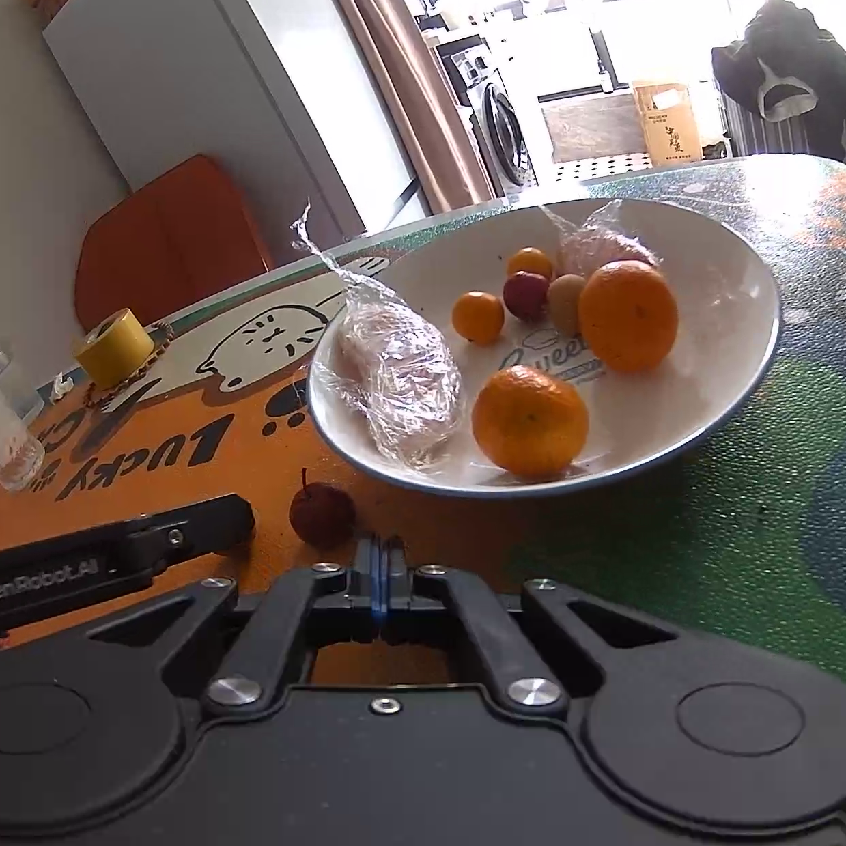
- I'm about to grab the fruit at column 532, row 420. How wide is it? Answer in a sentence.
- The fruit at column 532, row 420 is approximately 0.039 metres in width.
- Determine the distance from the white refrigerator at column 243, row 69 to the fruit at column 532, row 420. Answer in a sentence.
- The fruit at column 532, row 420 lies at a distance from the white refrigerator at column 243, row 69 of about 0.924 metres.
- How far does the camera sit from the fruit at column 532, row 420? Answer in a sentence.
- Seen from the camera, the fruit at column 532, row 420 lies at a depth of 0.154 metres.
